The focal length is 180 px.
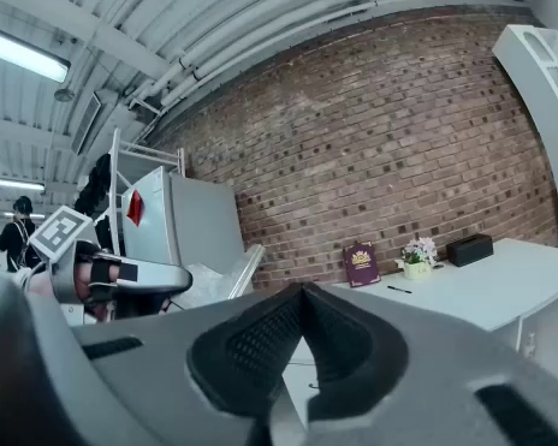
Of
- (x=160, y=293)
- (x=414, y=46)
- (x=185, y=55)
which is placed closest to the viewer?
(x=160, y=293)

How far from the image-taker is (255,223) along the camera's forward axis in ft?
4.204

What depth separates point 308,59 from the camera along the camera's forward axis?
102.3 cm

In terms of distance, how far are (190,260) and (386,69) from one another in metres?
1.616

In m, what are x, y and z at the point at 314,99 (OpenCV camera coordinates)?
(0.225, -0.832, 1.032)

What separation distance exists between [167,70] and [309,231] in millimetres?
1946

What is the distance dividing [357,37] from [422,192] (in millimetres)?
1225

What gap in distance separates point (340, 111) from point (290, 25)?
84.4 cm

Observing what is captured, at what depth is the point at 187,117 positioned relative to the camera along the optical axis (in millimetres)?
1645

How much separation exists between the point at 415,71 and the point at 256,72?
124.2cm

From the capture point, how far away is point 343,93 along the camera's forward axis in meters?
0.940

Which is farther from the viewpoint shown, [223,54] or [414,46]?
[223,54]

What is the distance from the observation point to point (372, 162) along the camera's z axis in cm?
90.9

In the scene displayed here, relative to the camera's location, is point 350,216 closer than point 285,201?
Yes

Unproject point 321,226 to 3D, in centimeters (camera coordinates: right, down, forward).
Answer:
(25.4, 2.5, 107.2)

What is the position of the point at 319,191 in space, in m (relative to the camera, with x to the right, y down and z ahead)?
(0.243, -0.187, 1.064)

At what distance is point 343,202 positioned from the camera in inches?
39.54

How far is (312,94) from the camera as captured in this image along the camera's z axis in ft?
3.399

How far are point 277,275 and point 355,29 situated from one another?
193.7cm

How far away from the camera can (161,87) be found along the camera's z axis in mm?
1235

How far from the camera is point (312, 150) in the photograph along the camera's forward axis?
1.067m

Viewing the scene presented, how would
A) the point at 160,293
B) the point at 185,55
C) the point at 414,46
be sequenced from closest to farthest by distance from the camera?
the point at 160,293, the point at 414,46, the point at 185,55

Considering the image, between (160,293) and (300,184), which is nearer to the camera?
(160,293)
